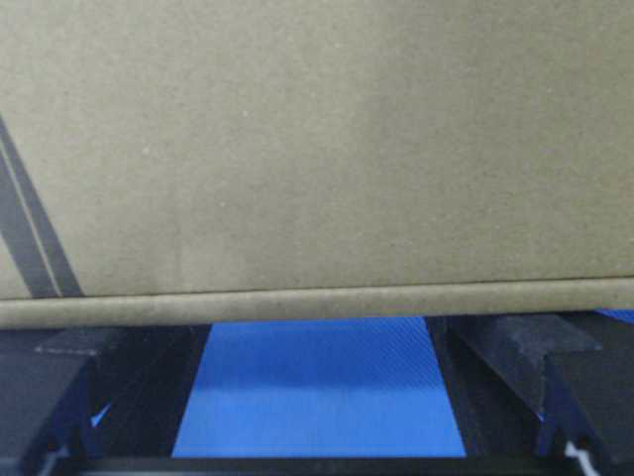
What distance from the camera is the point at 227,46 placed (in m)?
0.082

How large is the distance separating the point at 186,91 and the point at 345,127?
0.071 ft

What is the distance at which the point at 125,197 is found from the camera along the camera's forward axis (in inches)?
3.63

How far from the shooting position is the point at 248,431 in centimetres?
22.2

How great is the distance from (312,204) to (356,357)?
133mm

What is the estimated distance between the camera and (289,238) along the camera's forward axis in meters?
0.096

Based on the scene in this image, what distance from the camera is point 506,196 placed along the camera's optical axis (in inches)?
3.66

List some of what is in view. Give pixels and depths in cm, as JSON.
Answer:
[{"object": "box", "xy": [317, 149], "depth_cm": 8.9}]

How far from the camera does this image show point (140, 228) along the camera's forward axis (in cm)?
9.5

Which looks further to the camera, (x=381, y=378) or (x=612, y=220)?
(x=381, y=378)

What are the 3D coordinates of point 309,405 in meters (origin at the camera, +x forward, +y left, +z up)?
(0.221, 0.001, -0.054)

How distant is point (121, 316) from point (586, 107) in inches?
2.92

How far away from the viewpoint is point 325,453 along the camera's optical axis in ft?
0.739

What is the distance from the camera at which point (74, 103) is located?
8.5 cm

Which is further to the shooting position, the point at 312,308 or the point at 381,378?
the point at 381,378

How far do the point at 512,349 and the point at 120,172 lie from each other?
6.4cm

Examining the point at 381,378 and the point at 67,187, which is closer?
the point at 67,187

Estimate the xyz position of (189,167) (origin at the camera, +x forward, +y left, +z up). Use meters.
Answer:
(0.090, 0.017, 0.011)
